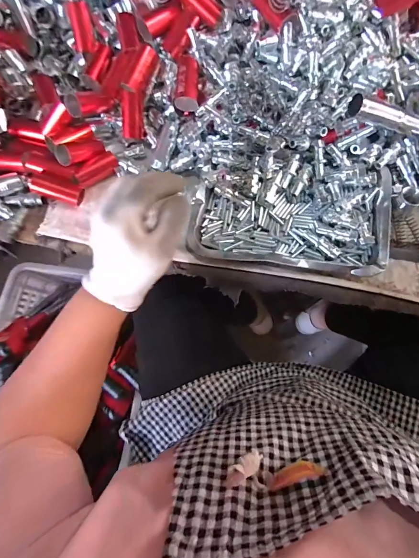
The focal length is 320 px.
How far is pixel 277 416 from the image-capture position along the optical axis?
0.311 meters

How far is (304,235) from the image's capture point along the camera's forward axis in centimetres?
41.0

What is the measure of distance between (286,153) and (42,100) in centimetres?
36.3

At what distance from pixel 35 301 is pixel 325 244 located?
2.649 feet

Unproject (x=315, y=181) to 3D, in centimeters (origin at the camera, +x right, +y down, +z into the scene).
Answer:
(15.1, -13.8, 41.9)

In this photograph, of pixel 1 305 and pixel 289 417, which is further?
pixel 1 305

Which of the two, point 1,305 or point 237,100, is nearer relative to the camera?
point 237,100

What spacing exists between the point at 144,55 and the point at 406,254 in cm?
44.9

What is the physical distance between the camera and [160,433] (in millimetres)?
529

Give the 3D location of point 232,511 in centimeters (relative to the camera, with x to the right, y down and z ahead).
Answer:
(1.7, 14.4, 21.2)

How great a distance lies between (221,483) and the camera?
237mm

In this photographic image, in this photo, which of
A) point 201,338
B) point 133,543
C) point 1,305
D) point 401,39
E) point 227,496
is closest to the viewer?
point 133,543

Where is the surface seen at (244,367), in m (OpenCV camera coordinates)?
(0.066, 0.148, 0.554)

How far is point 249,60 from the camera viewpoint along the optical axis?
0.413 m

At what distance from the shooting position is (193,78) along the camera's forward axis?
1.340 ft

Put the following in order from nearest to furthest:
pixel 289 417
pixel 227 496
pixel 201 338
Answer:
pixel 227 496 → pixel 289 417 → pixel 201 338

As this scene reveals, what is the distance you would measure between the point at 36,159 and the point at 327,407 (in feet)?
1.668

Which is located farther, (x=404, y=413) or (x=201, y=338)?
(x=201, y=338)

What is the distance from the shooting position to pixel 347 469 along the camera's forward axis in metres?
0.219

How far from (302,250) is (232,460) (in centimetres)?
25.8

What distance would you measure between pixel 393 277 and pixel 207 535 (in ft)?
1.142

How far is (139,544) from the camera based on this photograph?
199 millimetres

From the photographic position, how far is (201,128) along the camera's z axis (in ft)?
1.376
